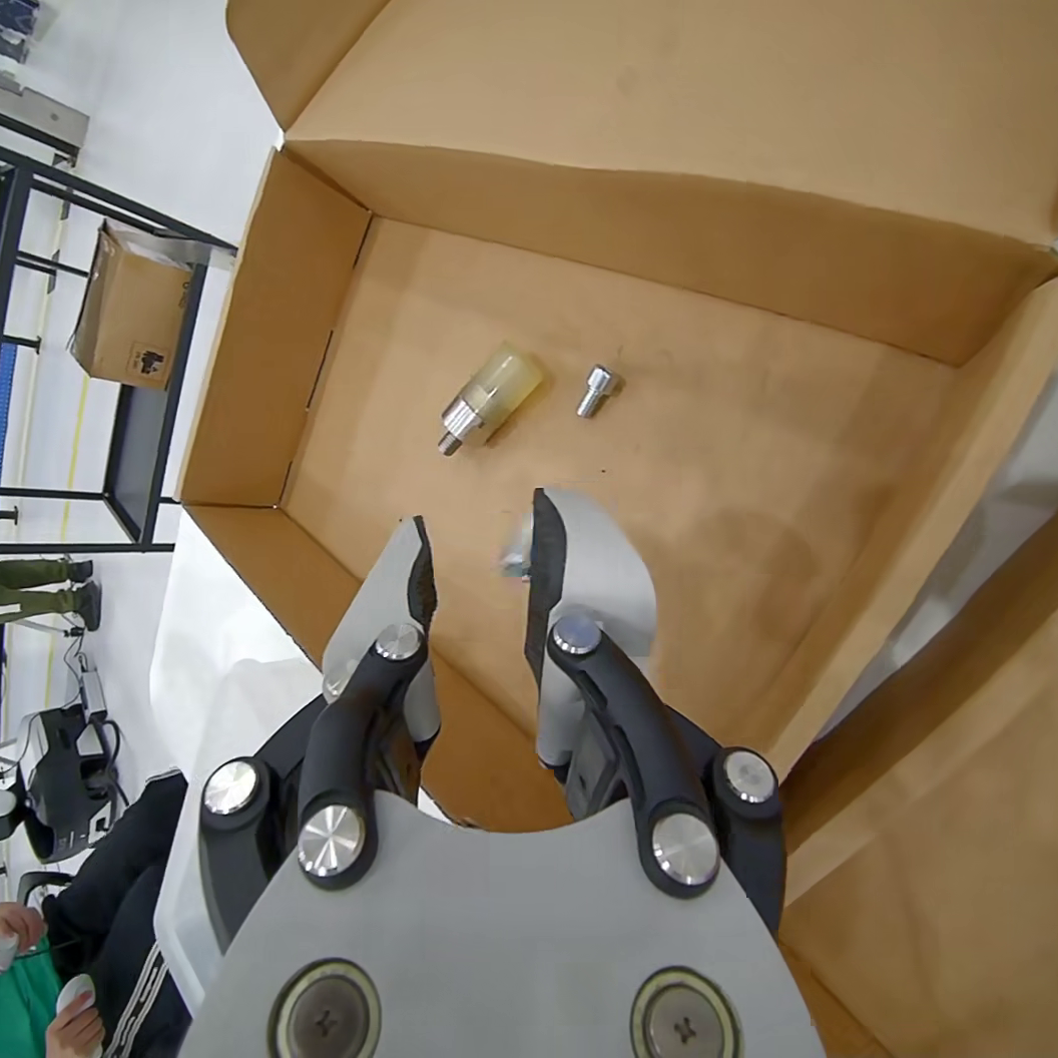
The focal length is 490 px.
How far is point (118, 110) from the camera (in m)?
2.329
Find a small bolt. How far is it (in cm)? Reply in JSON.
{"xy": [600, 391], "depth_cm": 20.4}
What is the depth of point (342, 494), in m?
0.297
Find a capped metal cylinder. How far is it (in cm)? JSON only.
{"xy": [492, 395], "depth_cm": 22.6}
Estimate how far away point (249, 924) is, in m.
0.048
